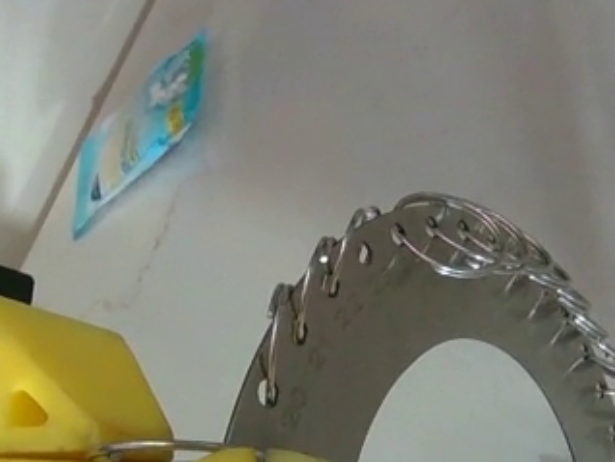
When you look at this photo, can you tell me which of the two, the surface at column 43, row 232 or the surface at column 387, row 329, is positioned farther away from the camera that took it?
That's the surface at column 43, row 232.
How far from the camera would you say the surface at column 217, row 31 is (m)?
That's 0.530m.
For this image, determine the depth of the surface at column 476, row 35. Measure in m.
The surface at column 476, row 35 sits about 0.342m away.
